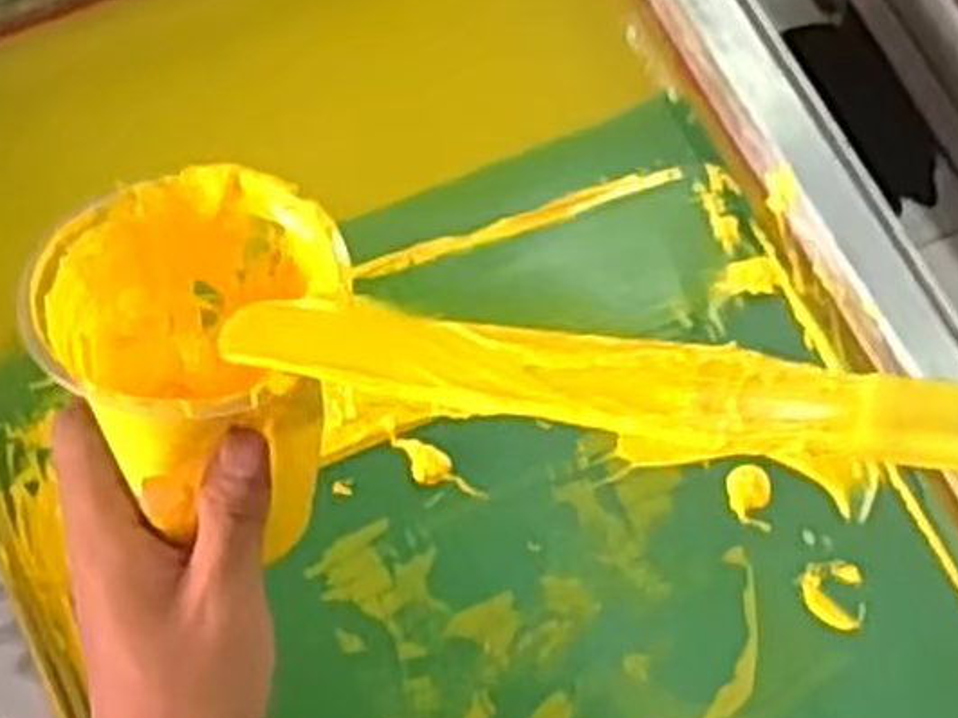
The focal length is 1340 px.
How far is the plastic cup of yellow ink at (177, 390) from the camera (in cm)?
41.3
